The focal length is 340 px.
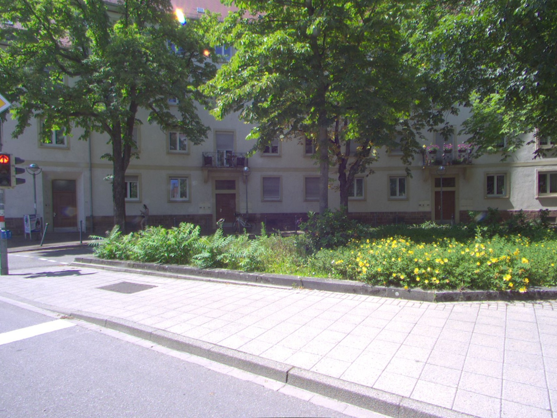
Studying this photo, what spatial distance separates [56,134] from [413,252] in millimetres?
21878

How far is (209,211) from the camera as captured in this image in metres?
23.3

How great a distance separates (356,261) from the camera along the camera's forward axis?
19.1ft

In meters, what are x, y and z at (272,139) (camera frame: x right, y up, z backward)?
(-0.16, 1.78, -9.22)

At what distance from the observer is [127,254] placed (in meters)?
9.61

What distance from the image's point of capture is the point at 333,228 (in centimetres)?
772

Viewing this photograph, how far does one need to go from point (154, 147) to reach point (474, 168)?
21.3 metres

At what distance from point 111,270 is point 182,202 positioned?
14.1m

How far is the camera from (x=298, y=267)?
24.6 feet

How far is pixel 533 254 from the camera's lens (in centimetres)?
542

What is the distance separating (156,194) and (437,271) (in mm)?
20287

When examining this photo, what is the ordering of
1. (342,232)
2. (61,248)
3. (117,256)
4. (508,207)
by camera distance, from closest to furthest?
(342,232) → (117,256) → (61,248) → (508,207)

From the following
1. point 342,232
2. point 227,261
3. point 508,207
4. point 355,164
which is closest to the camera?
point 227,261

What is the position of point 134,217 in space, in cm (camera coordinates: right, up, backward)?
(-904, -51, -2191)

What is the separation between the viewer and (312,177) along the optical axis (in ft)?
79.5

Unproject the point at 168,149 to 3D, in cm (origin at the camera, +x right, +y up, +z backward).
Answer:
(-715, 371, -2266)

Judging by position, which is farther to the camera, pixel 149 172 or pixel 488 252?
pixel 149 172

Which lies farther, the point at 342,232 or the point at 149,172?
the point at 149,172

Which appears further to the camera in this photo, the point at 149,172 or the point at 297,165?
the point at 297,165

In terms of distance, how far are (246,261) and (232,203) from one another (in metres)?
16.3

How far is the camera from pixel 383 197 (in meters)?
24.0

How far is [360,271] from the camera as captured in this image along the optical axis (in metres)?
5.55

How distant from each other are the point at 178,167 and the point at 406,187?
1574 cm
